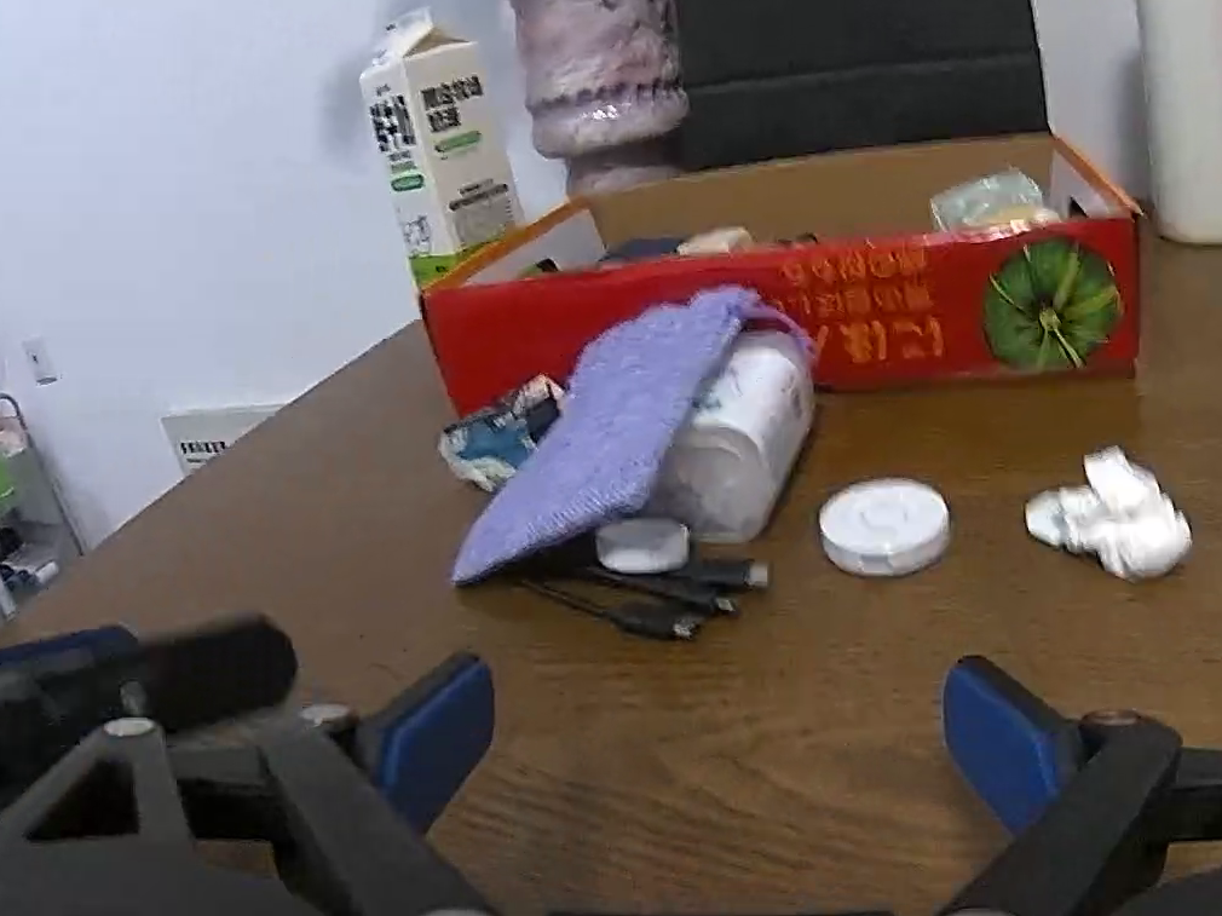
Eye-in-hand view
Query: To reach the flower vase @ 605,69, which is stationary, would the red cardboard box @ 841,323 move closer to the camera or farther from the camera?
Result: farther
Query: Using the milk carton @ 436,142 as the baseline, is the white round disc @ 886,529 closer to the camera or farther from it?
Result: closer
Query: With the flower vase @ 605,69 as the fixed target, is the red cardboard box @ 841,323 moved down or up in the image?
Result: up
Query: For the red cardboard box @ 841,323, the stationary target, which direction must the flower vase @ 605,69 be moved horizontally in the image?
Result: right
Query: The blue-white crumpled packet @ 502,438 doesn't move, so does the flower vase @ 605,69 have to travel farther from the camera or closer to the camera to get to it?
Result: closer
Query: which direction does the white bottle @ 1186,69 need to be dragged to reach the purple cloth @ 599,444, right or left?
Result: left
